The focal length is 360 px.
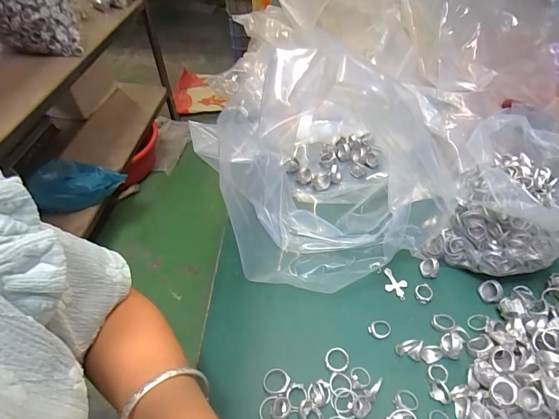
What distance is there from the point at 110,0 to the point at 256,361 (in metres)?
1.461

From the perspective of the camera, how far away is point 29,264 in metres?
0.219

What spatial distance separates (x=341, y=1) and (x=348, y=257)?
1.746ft

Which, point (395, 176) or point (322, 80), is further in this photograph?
point (395, 176)

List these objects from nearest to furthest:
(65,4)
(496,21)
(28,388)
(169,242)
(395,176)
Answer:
(28,388)
(395,176)
(496,21)
(65,4)
(169,242)

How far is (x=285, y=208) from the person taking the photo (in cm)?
48.2

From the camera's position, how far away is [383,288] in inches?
17.20

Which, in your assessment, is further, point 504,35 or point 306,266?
point 504,35

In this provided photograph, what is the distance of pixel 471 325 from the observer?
0.405 meters

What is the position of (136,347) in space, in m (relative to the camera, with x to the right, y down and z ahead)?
(-0.111, 0.108, 0.295)

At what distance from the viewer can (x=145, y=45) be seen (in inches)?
93.68

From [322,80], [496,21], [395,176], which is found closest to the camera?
[322,80]

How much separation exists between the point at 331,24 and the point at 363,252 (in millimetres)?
540

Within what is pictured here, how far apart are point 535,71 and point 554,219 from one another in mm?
388

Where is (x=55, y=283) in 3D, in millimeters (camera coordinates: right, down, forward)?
(-132, 44, 227)

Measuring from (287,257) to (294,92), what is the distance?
208 mm

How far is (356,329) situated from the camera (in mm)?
398

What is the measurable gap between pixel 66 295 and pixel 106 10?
1431 millimetres

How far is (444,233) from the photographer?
44.5 centimetres

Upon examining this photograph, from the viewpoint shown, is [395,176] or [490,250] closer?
[490,250]

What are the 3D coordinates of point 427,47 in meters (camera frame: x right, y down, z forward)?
(0.270, -0.294, 0.639)

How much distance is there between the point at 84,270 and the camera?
0.980ft

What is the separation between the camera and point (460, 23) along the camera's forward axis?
0.636 meters
